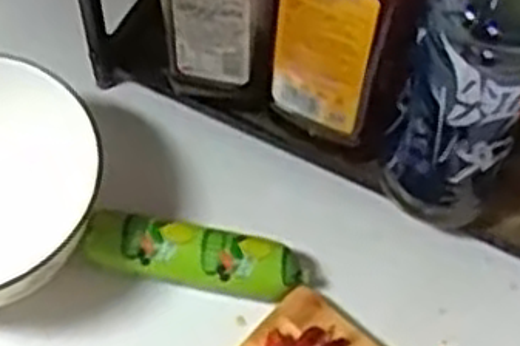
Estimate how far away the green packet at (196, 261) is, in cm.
57.3
